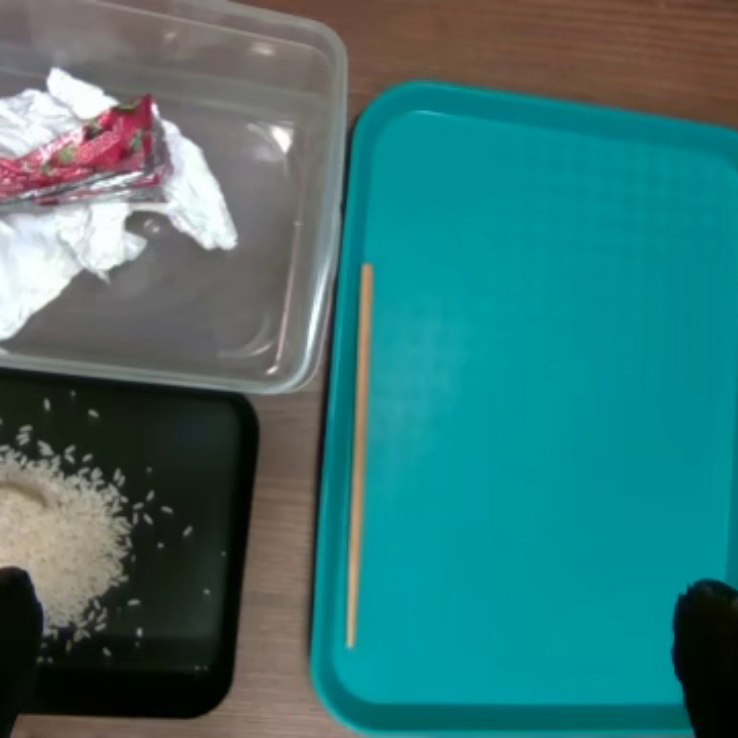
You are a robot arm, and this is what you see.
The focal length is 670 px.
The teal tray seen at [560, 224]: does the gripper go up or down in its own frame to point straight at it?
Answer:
In the tool frame, pointing straight at the teal tray seen at [560, 224] requires the gripper to move down.
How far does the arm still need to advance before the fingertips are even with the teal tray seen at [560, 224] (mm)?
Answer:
Roughly 380 mm ahead of the tips.
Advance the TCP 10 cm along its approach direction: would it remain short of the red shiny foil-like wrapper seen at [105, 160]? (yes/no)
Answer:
Yes
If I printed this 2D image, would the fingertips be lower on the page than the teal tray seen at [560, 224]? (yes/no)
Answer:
Yes.
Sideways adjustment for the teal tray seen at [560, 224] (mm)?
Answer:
134 mm to the right.
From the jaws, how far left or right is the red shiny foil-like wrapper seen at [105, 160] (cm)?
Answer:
14.1 cm to the left to line up with the red shiny foil-like wrapper seen at [105, 160].
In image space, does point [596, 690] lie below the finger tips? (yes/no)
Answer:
Yes.
